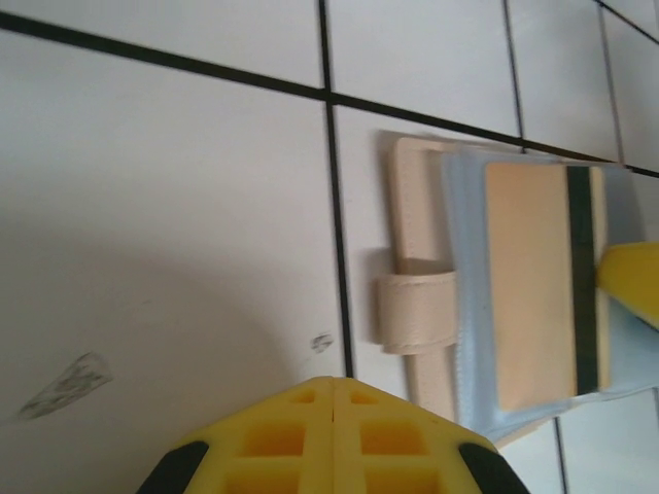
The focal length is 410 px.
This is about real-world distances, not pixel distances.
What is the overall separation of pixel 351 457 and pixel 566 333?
121 millimetres

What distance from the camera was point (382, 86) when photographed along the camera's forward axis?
5.17 inches

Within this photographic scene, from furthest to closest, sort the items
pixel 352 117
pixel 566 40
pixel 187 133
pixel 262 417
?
pixel 566 40
pixel 352 117
pixel 187 133
pixel 262 417

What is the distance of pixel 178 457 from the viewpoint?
6.0 cm

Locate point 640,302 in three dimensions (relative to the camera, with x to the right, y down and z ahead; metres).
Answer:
(0.110, 0.018, 0.141)

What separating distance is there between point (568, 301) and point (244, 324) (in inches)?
4.74

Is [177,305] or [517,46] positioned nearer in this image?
[177,305]

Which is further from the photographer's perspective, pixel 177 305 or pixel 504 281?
pixel 504 281

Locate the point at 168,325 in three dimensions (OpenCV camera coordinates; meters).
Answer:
(-0.034, 0.016, 0.087)

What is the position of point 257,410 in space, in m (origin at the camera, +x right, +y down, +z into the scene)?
(-0.013, 0.030, 0.075)

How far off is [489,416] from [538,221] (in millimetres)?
69

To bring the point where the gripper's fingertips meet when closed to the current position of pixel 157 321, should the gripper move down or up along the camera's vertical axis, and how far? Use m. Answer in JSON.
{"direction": "up", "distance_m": 0.019}

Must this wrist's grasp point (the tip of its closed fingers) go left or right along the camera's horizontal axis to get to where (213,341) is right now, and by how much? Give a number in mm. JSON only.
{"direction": "left", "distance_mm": 27}

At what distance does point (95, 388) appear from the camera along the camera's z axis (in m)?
0.079

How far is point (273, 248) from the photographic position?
0.338ft

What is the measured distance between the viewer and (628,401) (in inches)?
7.74

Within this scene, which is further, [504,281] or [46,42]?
[504,281]

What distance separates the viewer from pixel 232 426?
2.73 inches

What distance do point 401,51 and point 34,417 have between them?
0.462 ft

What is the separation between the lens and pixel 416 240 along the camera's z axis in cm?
12.1

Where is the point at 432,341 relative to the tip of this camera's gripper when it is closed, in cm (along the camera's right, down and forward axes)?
(2.9, -0.8, 2.4)

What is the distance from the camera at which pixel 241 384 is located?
0.309ft

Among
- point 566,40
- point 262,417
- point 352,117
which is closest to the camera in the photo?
point 262,417

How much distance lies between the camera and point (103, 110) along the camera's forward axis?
0.280 ft

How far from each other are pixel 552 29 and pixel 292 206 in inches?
7.18

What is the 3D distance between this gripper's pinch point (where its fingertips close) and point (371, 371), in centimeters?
2.4

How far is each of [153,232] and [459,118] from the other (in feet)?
0.382
